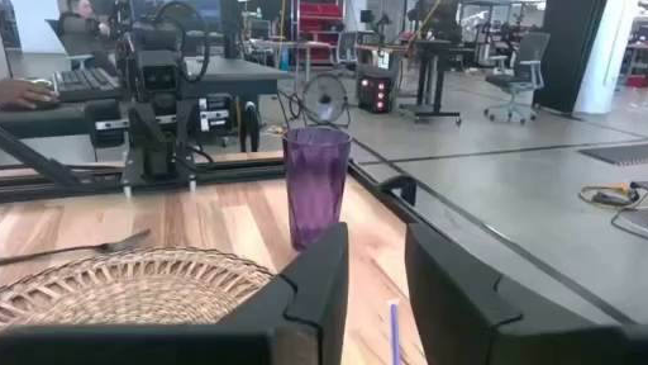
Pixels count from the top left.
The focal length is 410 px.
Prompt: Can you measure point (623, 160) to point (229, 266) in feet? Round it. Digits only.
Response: 15

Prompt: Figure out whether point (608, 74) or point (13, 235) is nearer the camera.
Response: point (13, 235)

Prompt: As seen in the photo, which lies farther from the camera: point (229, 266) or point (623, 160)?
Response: point (623, 160)

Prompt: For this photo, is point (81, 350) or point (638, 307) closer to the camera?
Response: point (81, 350)

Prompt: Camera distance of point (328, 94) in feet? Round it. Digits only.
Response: 15

